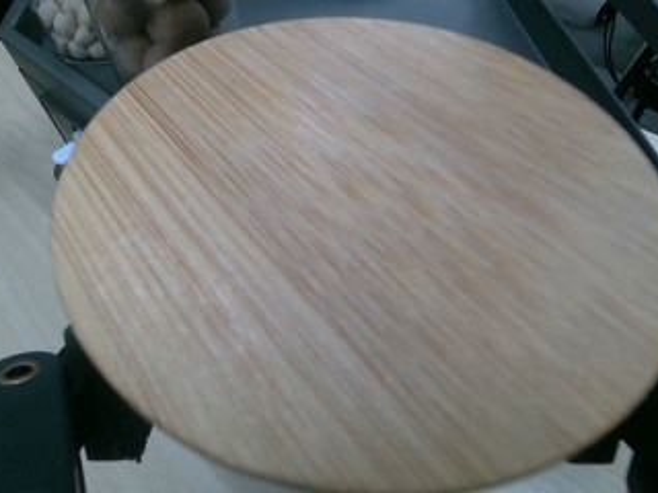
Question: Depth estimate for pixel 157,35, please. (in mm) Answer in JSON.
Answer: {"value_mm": 181}

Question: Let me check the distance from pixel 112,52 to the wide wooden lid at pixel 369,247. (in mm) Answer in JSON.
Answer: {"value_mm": 185}

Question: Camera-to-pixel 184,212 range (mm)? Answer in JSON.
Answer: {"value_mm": 71}

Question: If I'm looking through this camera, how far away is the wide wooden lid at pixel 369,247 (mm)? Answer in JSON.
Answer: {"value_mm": 69}

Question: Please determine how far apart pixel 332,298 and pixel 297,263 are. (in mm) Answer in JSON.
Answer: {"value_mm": 8}

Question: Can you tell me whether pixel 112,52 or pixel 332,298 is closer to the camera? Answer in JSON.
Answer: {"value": "pixel 332,298"}

